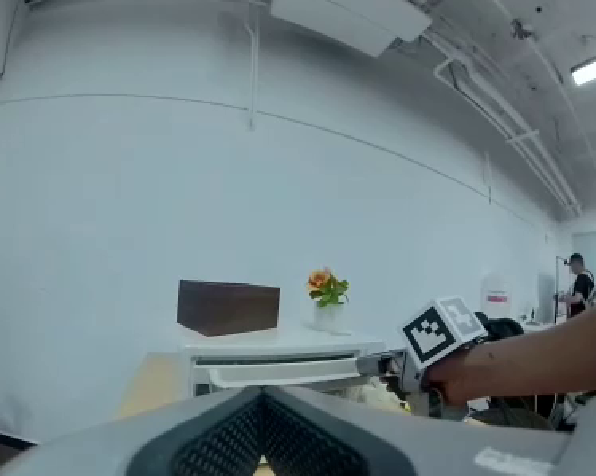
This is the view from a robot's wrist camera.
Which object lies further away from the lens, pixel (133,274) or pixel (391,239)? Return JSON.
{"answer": "pixel (391,239)"}
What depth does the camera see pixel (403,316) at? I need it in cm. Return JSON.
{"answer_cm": 160}
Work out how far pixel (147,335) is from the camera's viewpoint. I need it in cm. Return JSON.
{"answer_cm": 95}
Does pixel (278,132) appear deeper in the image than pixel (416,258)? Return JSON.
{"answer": false}
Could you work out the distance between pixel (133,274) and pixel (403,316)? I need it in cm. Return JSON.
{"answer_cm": 170}
